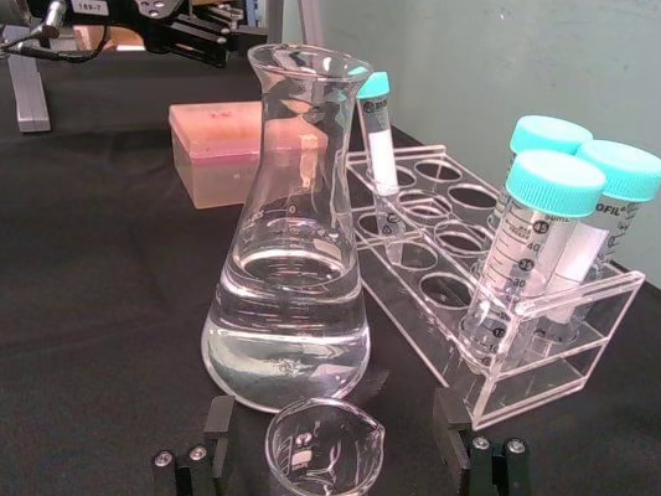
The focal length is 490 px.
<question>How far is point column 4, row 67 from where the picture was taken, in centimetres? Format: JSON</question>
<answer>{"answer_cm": 58.5}</answer>
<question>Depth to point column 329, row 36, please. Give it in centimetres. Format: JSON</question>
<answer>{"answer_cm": 131.4}</answer>
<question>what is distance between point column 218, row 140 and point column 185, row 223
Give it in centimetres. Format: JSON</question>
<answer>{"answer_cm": 6.5}</answer>
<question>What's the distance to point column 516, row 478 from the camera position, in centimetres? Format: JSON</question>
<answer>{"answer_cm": 12.5}</answer>
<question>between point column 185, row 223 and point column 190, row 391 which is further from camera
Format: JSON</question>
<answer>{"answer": "point column 185, row 223"}</answer>
